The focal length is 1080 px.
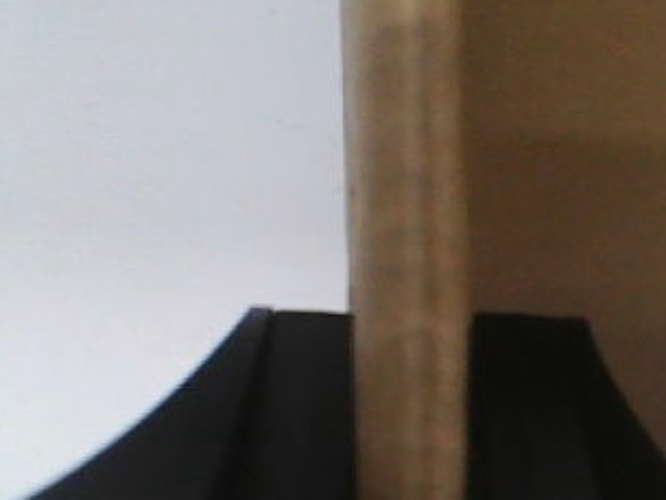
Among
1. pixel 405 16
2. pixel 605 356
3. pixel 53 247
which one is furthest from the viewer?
pixel 53 247

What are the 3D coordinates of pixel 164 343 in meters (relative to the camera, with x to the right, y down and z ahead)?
(-0.067, 0.037, 0.442)

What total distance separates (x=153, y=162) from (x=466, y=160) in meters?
0.233

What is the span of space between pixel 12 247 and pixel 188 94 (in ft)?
0.397

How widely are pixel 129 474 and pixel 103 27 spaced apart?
0.505 metres

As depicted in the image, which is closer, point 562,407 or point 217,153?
point 562,407

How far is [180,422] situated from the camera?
0.091m

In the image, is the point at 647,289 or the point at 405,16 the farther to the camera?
the point at 647,289

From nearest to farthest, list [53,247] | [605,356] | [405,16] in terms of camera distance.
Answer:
[405,16] < [605,356] < [53,247]

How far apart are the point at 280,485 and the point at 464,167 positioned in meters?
0.238

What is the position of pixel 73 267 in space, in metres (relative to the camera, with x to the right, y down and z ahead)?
(-0.109, 0.007, 0.462)

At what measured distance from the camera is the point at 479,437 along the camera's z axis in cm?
9.2

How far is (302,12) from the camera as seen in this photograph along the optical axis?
584 millimetres

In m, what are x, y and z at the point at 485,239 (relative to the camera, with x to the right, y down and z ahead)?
(0.045, -0.003, 0.317)

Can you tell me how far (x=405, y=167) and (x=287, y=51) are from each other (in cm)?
49.6

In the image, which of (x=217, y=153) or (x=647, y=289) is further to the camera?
(x=217, y=153)

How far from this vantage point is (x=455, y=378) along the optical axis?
88 millimetres

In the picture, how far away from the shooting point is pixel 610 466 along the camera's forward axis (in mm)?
89

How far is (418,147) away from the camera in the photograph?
8.3 cm

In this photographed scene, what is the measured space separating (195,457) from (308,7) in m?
0.525

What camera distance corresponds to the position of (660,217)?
1.029 ft

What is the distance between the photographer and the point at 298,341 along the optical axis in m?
0.107

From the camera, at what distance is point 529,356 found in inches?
4.04
